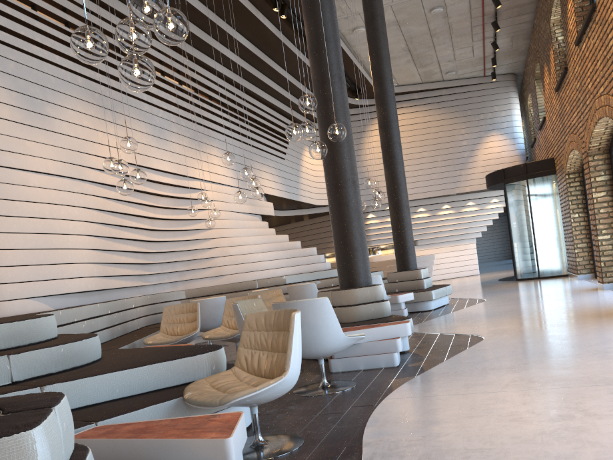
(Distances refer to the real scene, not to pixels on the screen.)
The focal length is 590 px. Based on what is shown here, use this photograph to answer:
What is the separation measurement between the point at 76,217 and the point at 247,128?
6.67m

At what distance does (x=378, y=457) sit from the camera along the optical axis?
2.86 meters

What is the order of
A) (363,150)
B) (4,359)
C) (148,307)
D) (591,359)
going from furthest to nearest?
(363,150), (148,307), (591,359), (4,359)

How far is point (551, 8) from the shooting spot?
11659 millimetres

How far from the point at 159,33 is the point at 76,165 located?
211 inches

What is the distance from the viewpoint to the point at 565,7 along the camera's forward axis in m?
10.1

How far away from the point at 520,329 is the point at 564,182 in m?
7.19

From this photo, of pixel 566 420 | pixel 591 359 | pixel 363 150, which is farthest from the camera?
pixel 363 150

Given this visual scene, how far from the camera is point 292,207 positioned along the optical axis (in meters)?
17.8

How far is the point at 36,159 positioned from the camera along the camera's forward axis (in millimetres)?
6940

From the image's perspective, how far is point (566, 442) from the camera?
2712mm

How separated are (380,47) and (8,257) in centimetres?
739

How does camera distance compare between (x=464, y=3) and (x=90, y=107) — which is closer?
(x=90, y=107)

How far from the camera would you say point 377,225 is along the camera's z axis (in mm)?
19251

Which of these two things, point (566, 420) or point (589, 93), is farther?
point (589, 93)

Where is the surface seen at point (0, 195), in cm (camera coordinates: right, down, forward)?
(-325, -36, 635)

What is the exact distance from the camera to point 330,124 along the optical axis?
6.58 m

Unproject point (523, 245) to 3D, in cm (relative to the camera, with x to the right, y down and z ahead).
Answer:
(524, 38, 1418)

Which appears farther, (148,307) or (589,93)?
(148,307)

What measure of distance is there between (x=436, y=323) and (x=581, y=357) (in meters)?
3.55

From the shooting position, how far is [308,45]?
675 centimetres

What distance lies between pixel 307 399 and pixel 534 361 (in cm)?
186

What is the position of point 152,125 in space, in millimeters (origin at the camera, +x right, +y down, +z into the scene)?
(-2466, -1673, 9653)
